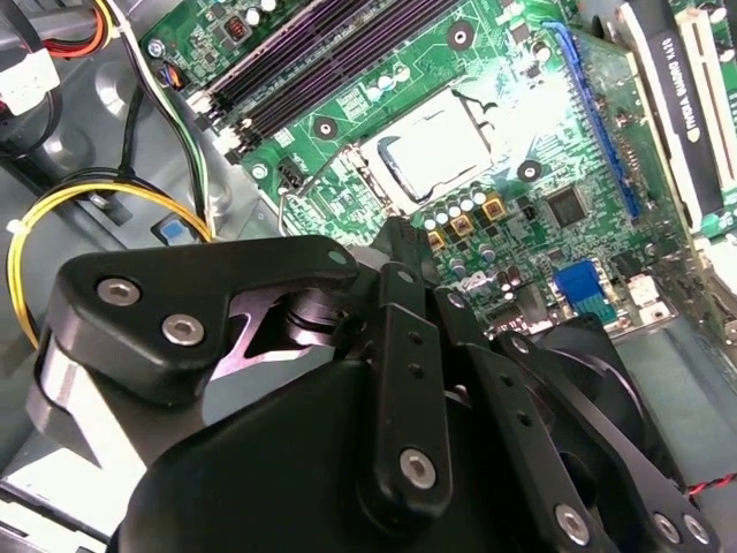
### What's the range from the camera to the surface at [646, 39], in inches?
about 5.4 in

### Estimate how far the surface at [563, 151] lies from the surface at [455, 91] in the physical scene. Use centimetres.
about 6.4 cm

